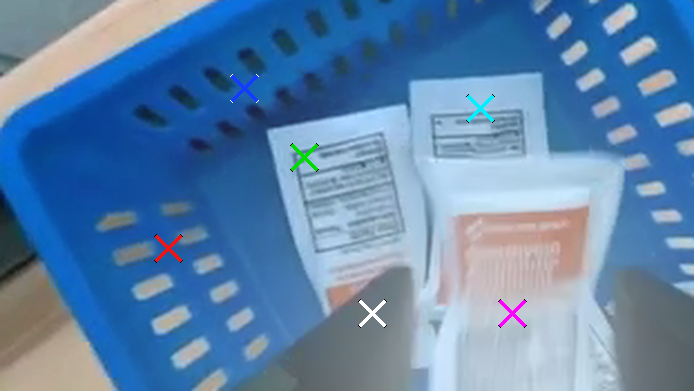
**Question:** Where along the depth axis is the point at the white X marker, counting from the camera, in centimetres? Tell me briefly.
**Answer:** Roughly 8.7 cm.

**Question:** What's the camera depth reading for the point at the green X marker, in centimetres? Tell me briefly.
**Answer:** 16.6 cm from the camera.

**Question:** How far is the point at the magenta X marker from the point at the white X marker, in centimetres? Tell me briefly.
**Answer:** Approximately 7.3 cm.

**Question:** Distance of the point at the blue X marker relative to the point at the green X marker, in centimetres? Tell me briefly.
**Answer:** Best guess: 2.7 cm.

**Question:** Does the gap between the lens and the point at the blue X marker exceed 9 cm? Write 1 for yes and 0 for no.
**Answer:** 1

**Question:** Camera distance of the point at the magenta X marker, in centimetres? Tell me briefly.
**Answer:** The point at the magenta X marker sits about 15.1 cm away.

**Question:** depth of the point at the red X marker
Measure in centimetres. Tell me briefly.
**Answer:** About 15.0 cm.

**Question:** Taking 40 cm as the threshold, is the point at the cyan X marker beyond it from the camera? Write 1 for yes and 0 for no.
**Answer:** 0

